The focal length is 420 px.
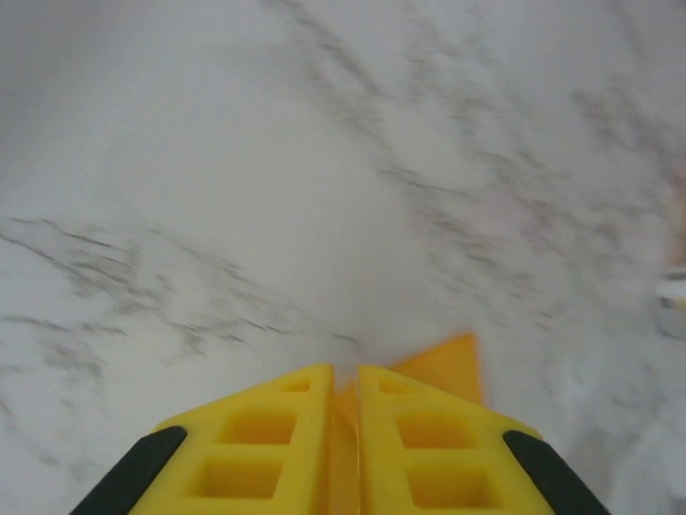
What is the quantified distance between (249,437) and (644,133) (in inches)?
15.46

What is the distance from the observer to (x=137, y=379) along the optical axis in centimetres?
13.2

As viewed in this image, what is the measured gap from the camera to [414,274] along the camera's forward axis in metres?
0.197

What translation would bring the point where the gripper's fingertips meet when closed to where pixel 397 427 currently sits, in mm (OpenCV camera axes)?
(8, -3, -30)

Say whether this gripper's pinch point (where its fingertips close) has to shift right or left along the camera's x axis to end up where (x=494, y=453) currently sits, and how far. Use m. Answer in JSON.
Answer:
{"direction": "right", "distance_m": 0.020}

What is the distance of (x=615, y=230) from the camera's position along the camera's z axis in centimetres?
30.7

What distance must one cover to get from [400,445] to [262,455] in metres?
0.020

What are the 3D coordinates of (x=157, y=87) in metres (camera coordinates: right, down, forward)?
(-0.061, -0.055, 0.137)

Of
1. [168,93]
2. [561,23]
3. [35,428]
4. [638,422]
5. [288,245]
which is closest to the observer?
[35,428]

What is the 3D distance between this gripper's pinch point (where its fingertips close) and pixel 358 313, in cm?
8.5

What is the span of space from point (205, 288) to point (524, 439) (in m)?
0.112

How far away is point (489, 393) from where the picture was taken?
0.226 m

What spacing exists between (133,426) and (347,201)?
0.113m

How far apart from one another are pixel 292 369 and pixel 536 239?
0.172 metres

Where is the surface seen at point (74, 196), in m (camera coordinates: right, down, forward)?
(-0.079, -0.017, 0.124)

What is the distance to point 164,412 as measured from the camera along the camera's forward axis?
13.7cm

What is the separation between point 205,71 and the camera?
0.476 feet

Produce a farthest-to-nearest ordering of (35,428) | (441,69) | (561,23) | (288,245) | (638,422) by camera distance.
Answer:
(638,422)
(561,23)
(441,69)
(288,245)
(35,428)

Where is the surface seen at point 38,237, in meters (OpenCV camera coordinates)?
(-0.087, -0.005, 0.119)

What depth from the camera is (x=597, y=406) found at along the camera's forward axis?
0.951 ft

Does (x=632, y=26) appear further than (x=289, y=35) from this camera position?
Yes

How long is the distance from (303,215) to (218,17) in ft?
0.251

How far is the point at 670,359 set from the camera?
0.358m

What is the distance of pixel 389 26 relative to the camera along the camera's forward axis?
0.191 meters

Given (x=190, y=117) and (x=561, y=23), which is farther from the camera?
(x=561, y=23)

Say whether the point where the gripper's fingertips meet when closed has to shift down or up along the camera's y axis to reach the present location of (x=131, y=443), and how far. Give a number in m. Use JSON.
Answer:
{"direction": "down", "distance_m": 0.030}

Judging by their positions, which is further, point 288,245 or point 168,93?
point 288,245
